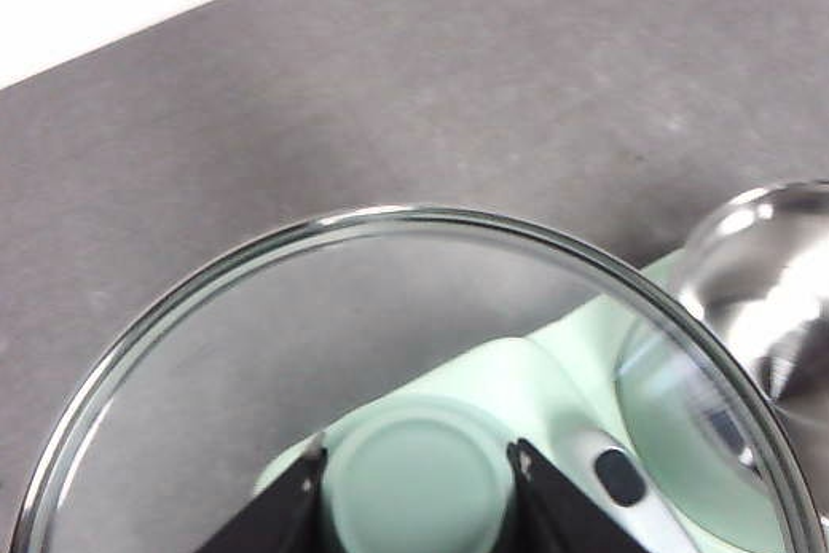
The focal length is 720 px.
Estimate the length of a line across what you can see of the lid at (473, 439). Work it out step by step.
True size ≈ 15.1 cm
Opposite edges: (54, 435), (785, 443)
Size in pixels = √((785 − 54)² + (443 − 435)²) = 731 px
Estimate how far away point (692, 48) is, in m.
0.542
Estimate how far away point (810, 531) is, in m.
0.147
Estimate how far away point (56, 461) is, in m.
0.147
